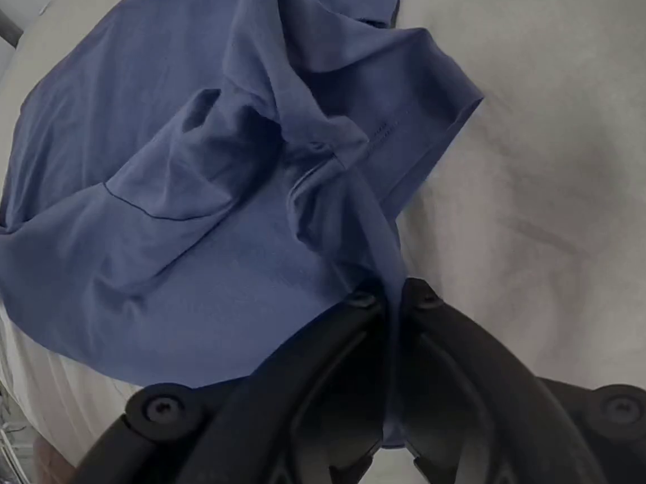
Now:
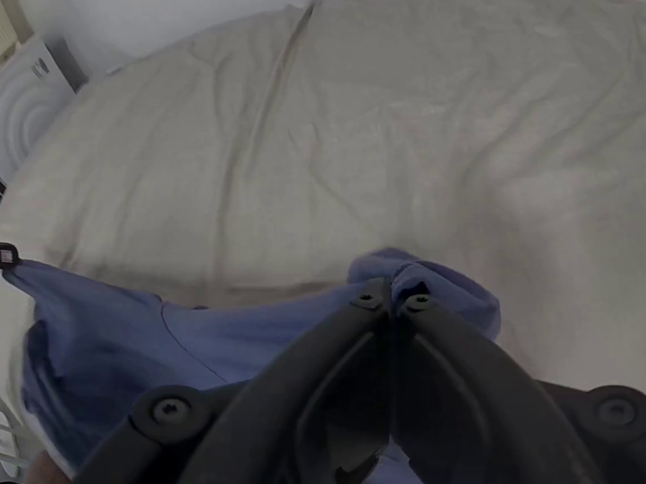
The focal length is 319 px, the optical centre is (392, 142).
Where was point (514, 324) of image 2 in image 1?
[489, 82]
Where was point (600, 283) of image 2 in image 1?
[616, 23]
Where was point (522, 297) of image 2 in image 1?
[494, 41]
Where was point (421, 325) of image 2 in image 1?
on the gripper
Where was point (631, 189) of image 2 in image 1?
out of view
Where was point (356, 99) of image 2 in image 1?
out of view
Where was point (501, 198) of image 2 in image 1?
out of view
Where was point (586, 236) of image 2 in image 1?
out of view
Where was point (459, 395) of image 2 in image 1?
on the gripper
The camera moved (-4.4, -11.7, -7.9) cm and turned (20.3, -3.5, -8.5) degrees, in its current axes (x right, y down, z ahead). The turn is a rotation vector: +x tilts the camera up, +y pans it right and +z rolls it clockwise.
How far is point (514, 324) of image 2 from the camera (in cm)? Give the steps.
Match in image 1: (489, 82)
Lens distortion: too large to triangulate
Depth ≈ 22.0 cm
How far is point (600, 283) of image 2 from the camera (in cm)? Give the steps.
Match in image 1: (616, 23)
Lens distortion: too large to triangulate
Depth ≈ 22.2 cm
